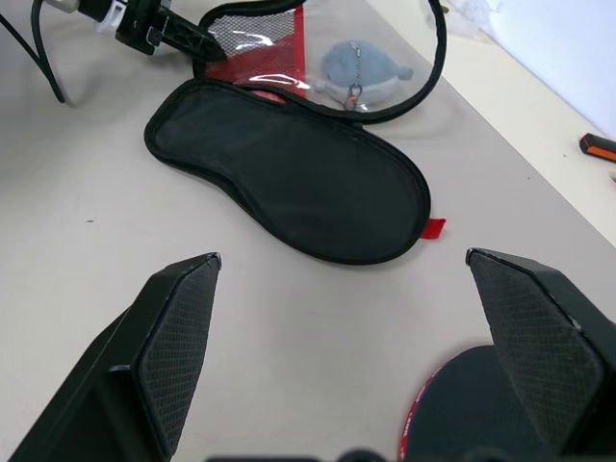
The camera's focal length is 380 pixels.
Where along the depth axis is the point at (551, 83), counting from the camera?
Approximately 64.8 cm.

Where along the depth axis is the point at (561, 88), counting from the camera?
Approximately 63.6 cm.

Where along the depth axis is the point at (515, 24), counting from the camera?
Approximately 68.1 cm.

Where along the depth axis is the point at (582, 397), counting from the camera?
Approximately 6.2 cm.

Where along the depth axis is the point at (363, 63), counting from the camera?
Approximately 39.9 cm.

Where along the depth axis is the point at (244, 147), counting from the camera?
Approximately 33.8 cm.

